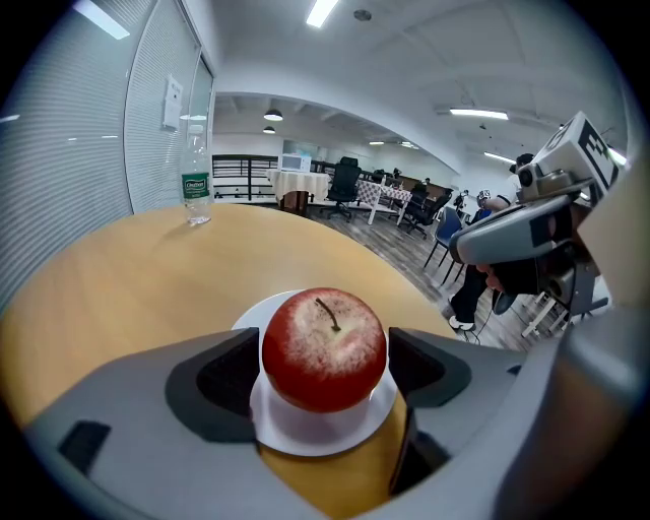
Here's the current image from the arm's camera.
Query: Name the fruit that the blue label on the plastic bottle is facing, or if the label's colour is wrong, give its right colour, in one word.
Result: Green
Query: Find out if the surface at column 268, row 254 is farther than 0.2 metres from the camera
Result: yep
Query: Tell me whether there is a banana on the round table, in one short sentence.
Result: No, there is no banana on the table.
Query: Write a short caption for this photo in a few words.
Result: Gripper reaching for an apple
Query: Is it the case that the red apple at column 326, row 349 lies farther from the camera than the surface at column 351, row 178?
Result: nope
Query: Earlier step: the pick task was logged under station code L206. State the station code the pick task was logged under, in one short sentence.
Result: The pick task was logged under station code L206.
